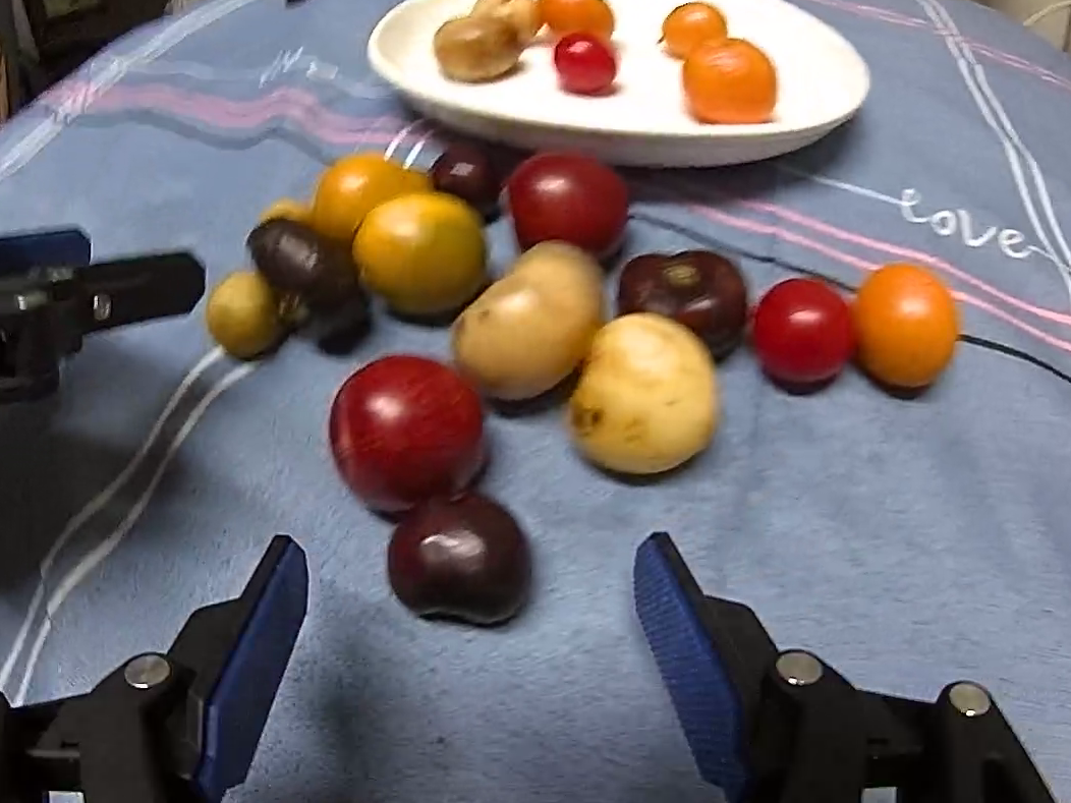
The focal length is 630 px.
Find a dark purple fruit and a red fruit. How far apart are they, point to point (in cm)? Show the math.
Dark purple fruit: at (460, 558), depth ≈ 12.6 cm
Red fruit: at (409, 431), depth ≈ 13.6 cm
Offset in the image plane ≈ 2.8 cm
Depth offset = 13.6 - 12.6 = 1.0 cm
Straight-line distance = √(offset in the image plane² + depth offset²) = √(2.8² + 1.0²) = 3.0 cm
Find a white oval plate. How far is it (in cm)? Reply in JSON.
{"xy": [820, 125], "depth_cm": 20.0}
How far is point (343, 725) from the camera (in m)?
0.122
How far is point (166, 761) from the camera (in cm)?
6.0
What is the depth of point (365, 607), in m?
0.140
